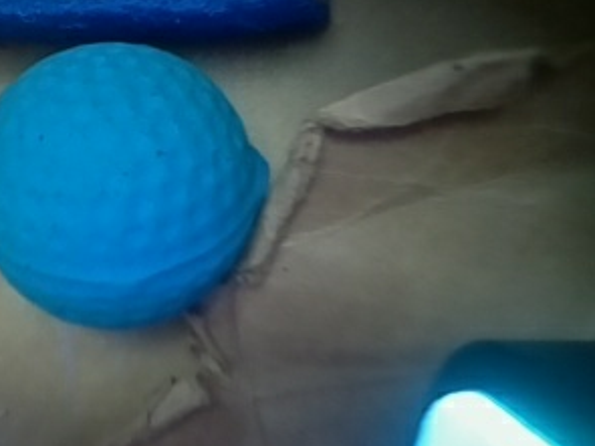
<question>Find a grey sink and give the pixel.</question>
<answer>grey sink not visible</answer>
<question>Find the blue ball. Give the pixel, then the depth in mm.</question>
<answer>x=122, y=182, 78mm</answer>
